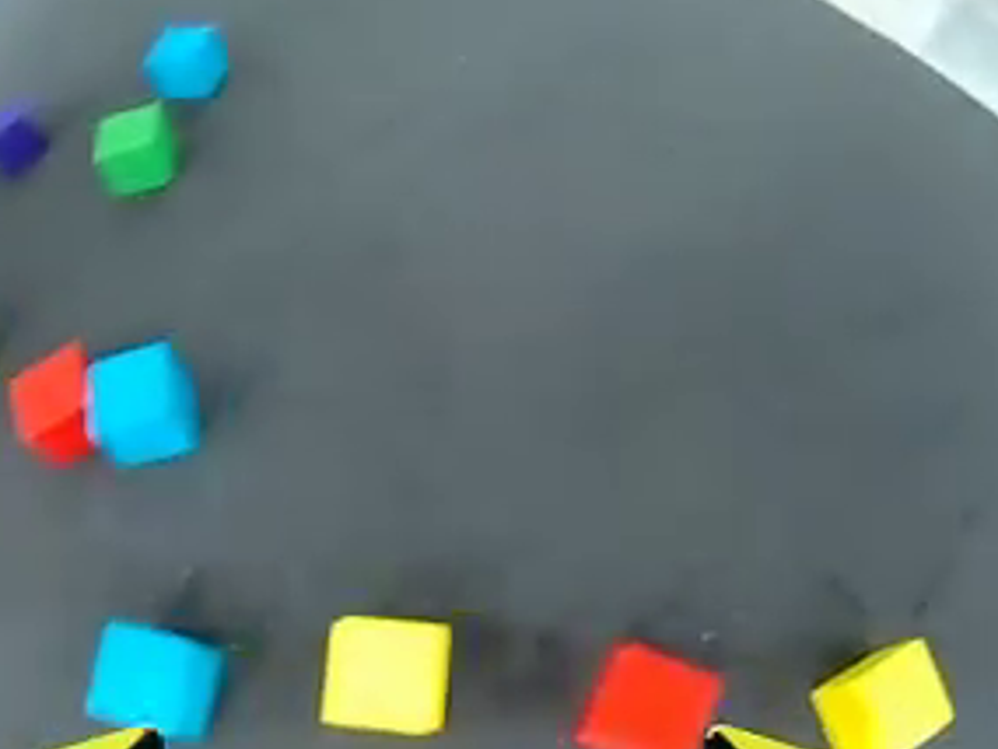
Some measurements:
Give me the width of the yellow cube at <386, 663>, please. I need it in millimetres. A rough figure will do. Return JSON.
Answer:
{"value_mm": 33}
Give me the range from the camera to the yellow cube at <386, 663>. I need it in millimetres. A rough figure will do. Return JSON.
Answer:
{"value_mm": 199}
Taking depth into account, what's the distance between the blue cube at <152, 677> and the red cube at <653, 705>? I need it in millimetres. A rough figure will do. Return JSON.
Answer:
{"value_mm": 143}
